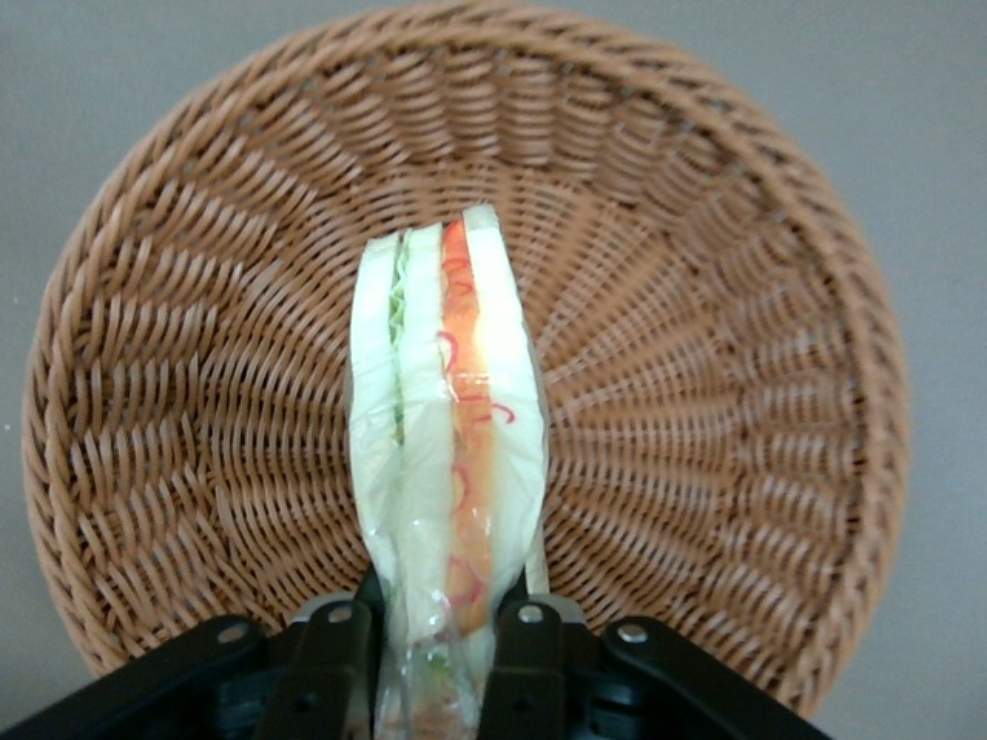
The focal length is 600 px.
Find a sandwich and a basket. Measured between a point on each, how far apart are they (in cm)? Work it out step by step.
Sandwich: pixel (446, 400), depth: about 13.9 cm
Basket: pixel (185, 387), depth: about 23.5 cm
Offset in the image plane: about 11.1 cm
Depth offset = 23.5 - 13.9 = 9.6 cm
Straight-line distance = sqrt(offset in the image plane^2 + depth offset^2) = sqrt(11.1^2 + 9.6^2) = 14.7 cm
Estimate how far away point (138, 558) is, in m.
0.217
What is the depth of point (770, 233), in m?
0.201
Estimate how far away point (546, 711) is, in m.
0.085
